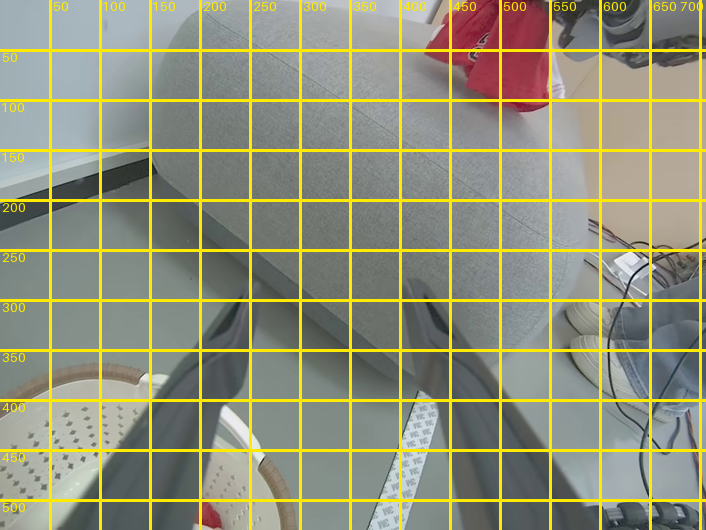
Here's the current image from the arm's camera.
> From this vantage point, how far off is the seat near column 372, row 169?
366 millimeters.
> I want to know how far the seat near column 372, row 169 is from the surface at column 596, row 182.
1261 millimeters.
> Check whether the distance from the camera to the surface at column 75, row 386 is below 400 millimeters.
Yes.
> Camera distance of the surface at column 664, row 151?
1188 millimeters.
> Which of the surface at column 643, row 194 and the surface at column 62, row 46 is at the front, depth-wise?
The surface at column 62, row 46.
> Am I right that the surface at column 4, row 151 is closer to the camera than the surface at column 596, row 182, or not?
Yes.
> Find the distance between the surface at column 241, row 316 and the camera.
93 millimeters.
